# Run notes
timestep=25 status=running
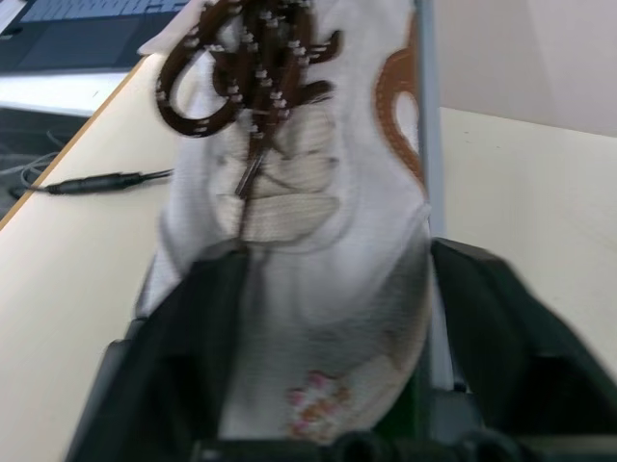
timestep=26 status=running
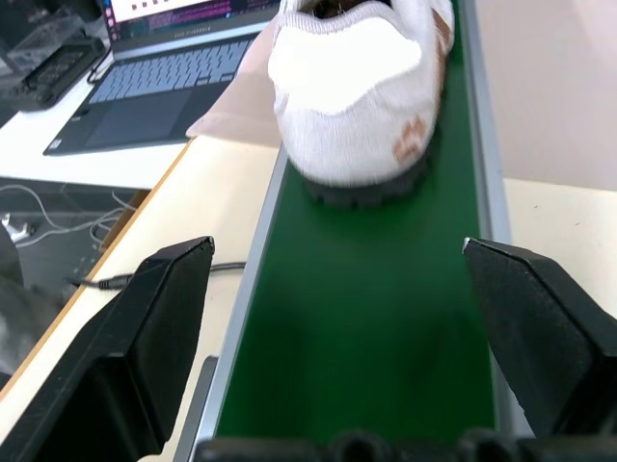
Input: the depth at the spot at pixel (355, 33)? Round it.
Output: Roughly 13 cm
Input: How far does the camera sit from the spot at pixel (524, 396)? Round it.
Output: Roughly 8 cm
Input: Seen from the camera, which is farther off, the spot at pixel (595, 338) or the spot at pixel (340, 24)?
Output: The spot at pixel (340, 24)
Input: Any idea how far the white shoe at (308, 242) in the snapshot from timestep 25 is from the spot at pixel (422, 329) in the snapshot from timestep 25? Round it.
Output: Roughly 4 cm
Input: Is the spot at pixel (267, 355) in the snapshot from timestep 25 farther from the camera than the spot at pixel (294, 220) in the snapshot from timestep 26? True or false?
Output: False
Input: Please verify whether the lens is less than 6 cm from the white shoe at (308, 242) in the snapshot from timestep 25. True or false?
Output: False
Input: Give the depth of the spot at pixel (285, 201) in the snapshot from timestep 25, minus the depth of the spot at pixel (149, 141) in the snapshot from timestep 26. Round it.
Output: -32 cm
